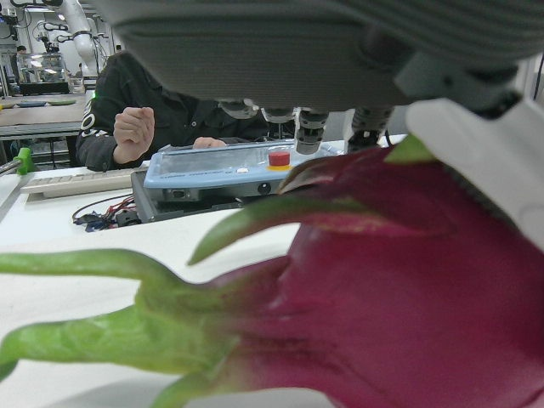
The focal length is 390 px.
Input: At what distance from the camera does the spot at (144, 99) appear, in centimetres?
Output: about 111.0 cm
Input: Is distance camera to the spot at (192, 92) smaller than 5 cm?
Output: no
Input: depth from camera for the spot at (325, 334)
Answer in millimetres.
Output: about 112 mm
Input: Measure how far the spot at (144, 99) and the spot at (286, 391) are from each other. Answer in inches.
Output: about 42.0 in
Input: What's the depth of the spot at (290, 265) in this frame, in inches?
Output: about 4.6 in
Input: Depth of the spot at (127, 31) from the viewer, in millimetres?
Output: about 79 mm
